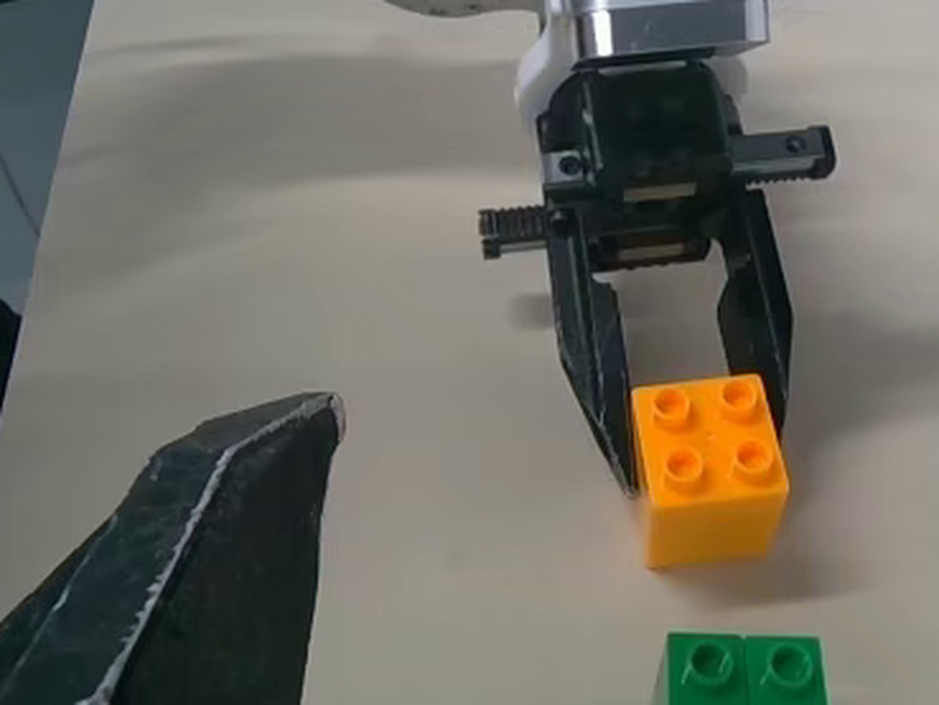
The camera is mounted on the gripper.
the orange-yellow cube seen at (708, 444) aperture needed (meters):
0.030
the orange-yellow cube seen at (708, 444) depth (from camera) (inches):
8.8
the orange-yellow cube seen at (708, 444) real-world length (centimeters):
4.3
